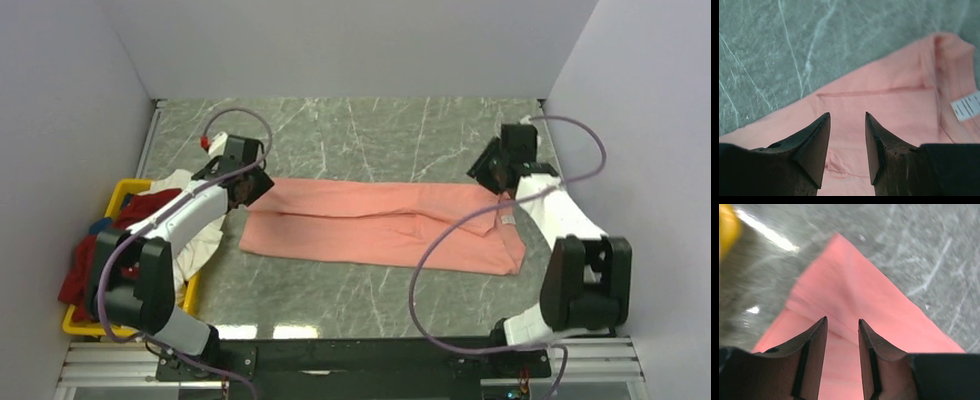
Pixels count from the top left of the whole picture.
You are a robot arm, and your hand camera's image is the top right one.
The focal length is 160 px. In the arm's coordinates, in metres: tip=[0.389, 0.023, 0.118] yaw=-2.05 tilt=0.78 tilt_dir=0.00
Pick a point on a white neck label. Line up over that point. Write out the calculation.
White neck label: pixel (966, 105)
Where the gripper would land: (879, 96)
Offset right in the image ≈ 0.110 m
Offset up in the image ≈ 0.000 m
Image right, in the arm's axes = (cos(yaw), sin(yaw)) = (cos(-2.05), sin(-2.05)) = (-0.461, -0.887)
Image up, in the arm's axes = (-sin(yaw), cos(yaw)) = (0.887, -0.461)
Move = offset right × image right + offset up × image up = 0.110 × (-0.461, -0.887) + 0.000 × (0.887, -0.461) = (-0.051, -0.098) m
Goal = tip + move = (0.389, 0.023) + (-0.051, -0.098) = (0.338, -0.075) m
Length of the move = √((-0.051)² + (-0.098)²) = 0.110 m
Lined up already (within 0.02 m)? 0.110 ≥ 0.02, so no
